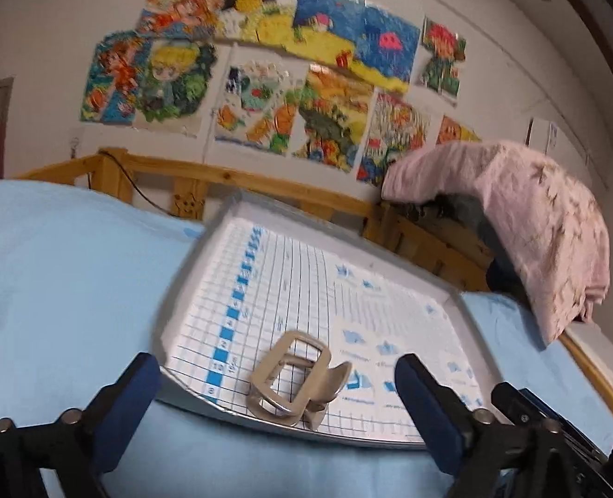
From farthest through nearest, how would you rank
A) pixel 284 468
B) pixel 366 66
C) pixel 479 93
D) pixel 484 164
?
pixel 479 93 → pixel 366 66 → pixel 484 164 → pixel 284 468

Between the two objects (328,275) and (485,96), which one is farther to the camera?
(485,96)

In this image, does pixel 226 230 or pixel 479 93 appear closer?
pixel 226 230

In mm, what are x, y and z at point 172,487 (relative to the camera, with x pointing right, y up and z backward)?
(-69, -127, -100)

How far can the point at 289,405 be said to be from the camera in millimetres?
143

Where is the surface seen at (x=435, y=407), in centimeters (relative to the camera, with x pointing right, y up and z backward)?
(4.3, -4.9, -7.5)

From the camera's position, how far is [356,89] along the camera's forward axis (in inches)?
37.40

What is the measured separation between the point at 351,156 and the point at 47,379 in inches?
42.82

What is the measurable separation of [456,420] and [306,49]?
1.107 m

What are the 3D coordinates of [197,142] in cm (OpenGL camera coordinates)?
(-37.5, 38.5, -91.5)

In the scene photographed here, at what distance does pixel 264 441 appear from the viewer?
0.492 ft

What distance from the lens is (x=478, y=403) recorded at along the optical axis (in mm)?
256

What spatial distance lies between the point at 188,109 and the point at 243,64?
24.8cm

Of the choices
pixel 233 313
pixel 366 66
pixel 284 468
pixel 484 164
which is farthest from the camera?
pixel 366 66

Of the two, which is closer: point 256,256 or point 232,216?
point 256,256

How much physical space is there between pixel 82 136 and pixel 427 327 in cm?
122.3

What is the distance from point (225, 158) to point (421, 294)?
0.822 m

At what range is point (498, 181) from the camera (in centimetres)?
53.0

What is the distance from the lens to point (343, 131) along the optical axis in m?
1.004

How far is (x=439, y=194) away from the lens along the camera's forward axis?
0.800 meters

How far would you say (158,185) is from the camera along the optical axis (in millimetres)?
910

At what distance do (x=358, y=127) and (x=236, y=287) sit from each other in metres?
0.952

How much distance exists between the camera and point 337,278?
324mm
